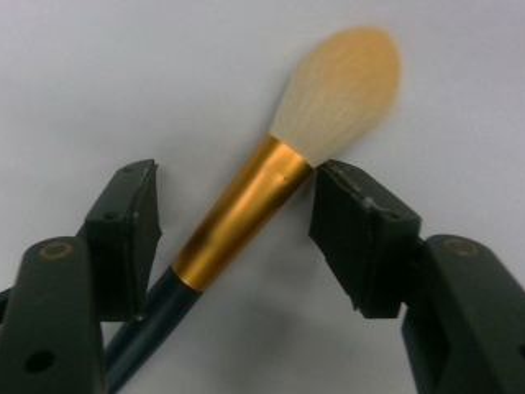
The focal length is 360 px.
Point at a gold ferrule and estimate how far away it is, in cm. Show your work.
Pixel: (276, 169)
Edges: (178, 277), (292, 149)
Size in pixels = √((292 − 178)² + (277 − 149)²) = 171 px
Physical size ≈ 4.4 cm
Depth = focal length × physical size / size in pixels = 360 × 4.4 / 171 = 9.3 cm
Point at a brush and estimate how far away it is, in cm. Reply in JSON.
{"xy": [338, 97], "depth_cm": 8.1}
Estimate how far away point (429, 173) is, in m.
0.108
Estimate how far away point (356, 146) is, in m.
0.106
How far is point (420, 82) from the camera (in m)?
0.104
